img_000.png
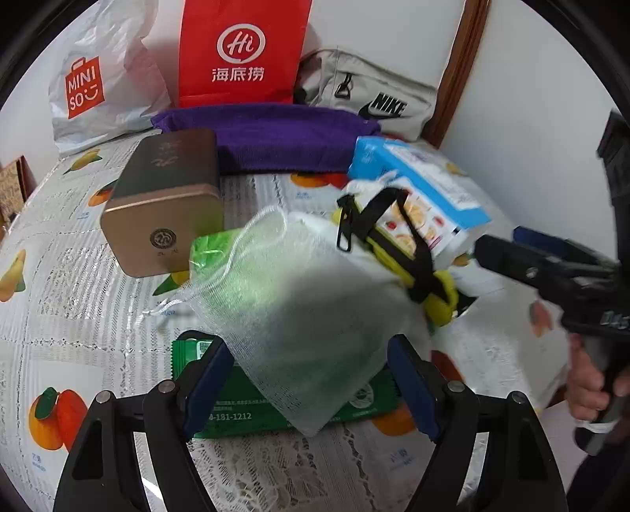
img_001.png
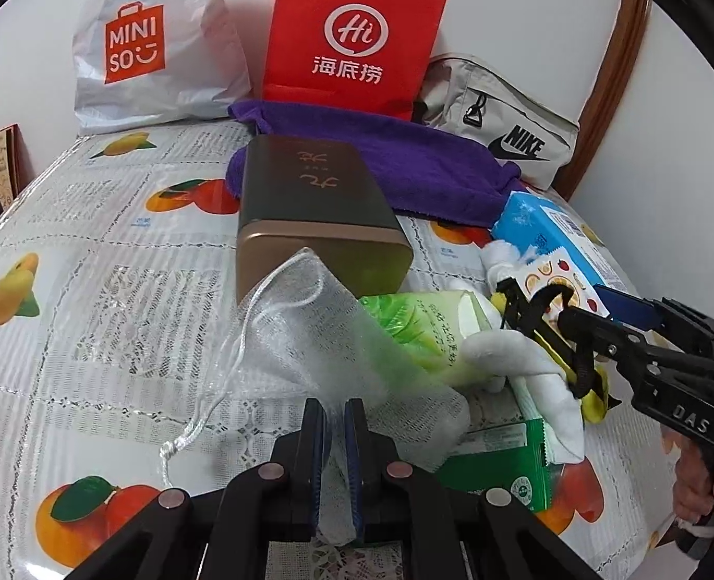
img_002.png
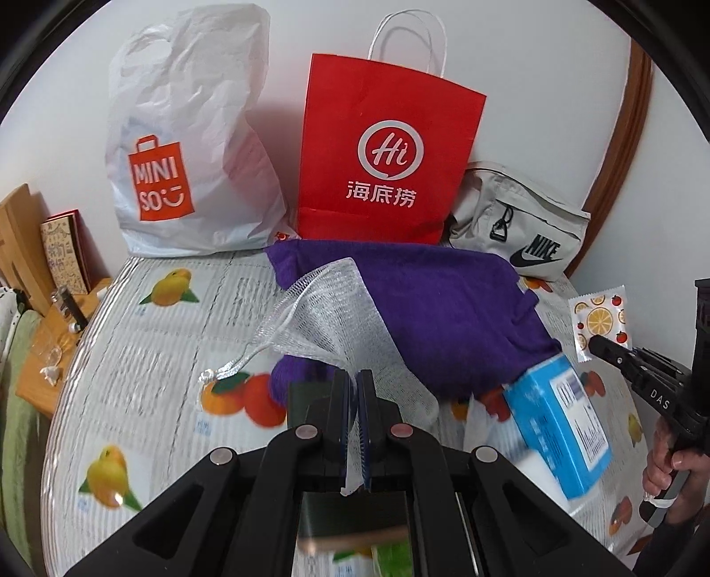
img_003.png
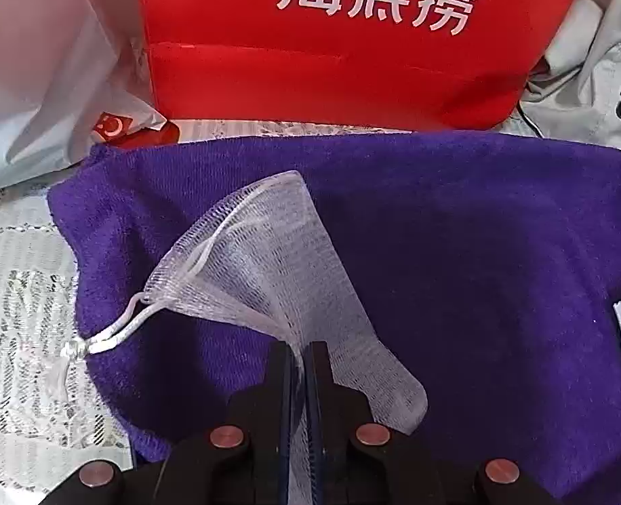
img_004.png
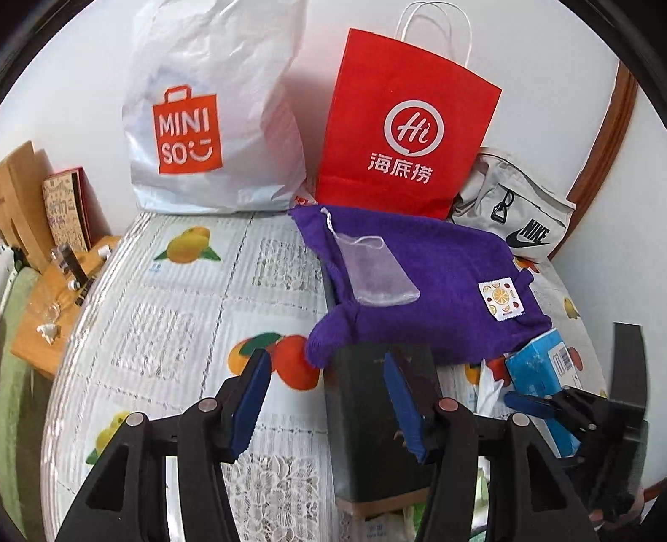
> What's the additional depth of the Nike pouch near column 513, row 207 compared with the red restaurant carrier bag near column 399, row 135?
2.8 in.
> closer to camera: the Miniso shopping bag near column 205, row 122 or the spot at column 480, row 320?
The Miniso shopping bag near column 205, row 122.
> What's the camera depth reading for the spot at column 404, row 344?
7.3 in.
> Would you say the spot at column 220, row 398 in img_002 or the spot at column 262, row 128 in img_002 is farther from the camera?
The spot at column 262, row 128 in img_002.
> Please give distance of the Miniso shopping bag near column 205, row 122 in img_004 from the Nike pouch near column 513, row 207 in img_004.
19.4 in.
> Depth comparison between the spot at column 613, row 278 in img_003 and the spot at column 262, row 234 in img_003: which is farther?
The spot at column 613, row 278 in img_003.
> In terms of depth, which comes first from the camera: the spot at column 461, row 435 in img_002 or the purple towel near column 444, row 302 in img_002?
The spot at column 461, row 435 in img_002.
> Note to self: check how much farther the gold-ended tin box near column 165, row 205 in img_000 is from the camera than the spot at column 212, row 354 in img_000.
1.1 in.
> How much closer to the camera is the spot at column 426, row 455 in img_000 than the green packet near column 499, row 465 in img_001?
1.2 in.
